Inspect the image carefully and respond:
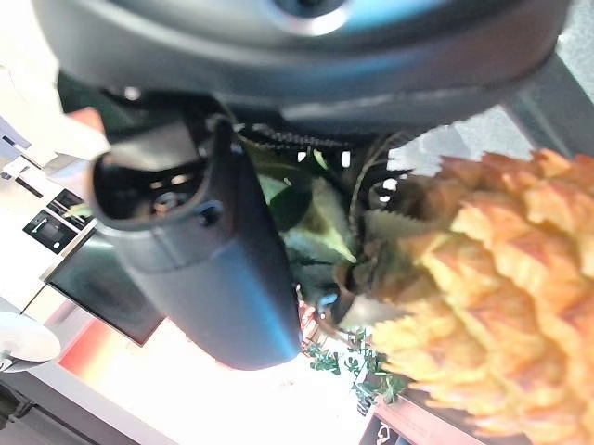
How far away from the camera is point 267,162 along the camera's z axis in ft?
0.34

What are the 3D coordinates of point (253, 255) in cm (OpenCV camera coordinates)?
(-1.0, 0.6, 6.8)

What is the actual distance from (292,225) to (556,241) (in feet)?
0.27

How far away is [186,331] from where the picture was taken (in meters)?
0.08

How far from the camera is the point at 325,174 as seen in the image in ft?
0.33

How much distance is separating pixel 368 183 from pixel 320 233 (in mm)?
27

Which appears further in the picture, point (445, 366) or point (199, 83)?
point (445, 366)

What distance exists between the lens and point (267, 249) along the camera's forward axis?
2.92 inches

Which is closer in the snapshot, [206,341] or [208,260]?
[208,260]

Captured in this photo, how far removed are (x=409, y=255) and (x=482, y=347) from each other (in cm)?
3.9

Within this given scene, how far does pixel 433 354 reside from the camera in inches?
3.96

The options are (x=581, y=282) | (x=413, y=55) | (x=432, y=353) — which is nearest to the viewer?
(x=413, y=55)

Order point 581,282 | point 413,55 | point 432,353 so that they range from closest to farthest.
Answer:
point 413,55 → point 581,282 → point 432,353

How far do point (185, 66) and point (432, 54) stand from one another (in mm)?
39

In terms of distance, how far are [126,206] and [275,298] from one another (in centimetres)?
4.5

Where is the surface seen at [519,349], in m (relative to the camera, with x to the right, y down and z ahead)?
(0.071, 0.037, 0.087)

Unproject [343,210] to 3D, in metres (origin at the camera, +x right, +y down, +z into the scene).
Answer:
(0.018, -0.007, 0.099)

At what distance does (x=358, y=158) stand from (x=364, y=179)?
10 millimetres

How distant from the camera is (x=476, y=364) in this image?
0.309 ft

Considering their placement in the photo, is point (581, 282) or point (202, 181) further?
point (581, 282)

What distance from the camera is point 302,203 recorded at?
0.10 metres

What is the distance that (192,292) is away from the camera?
0.225 feet

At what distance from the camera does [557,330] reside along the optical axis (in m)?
0.08
